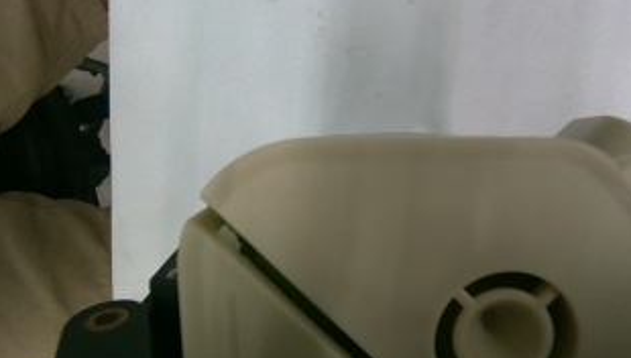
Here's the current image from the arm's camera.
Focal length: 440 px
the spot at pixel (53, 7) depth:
0.373 metres.
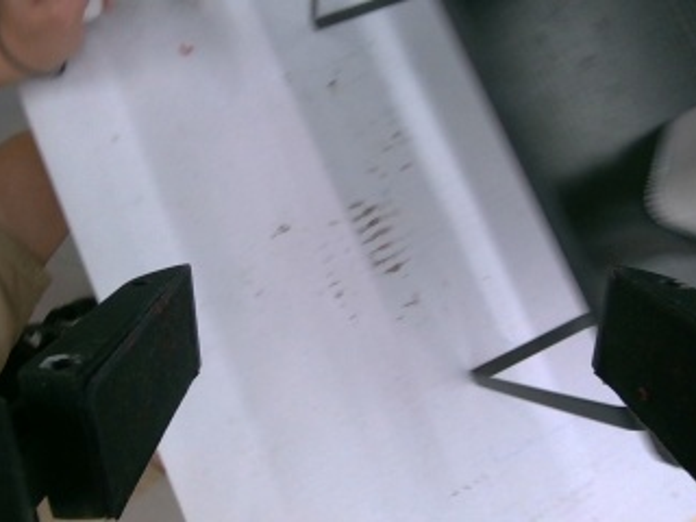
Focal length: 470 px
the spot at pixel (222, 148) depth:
0.418 metres.
